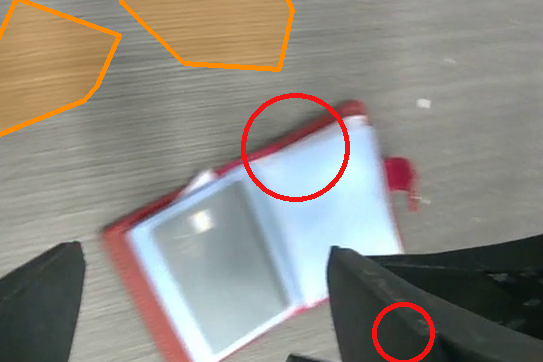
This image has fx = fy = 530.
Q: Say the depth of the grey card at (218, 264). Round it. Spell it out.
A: Twenty-eight centimetres
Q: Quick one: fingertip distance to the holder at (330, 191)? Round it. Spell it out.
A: Fifteen centimetres
